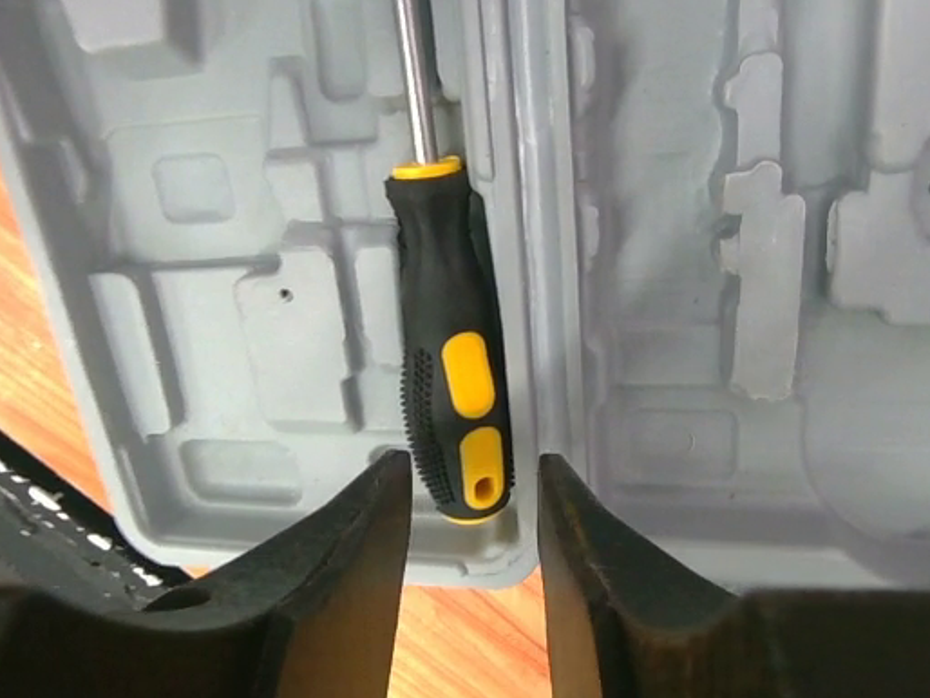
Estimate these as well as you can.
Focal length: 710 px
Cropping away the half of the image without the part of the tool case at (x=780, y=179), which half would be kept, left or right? Right
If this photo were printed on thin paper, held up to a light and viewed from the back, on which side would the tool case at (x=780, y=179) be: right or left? Left
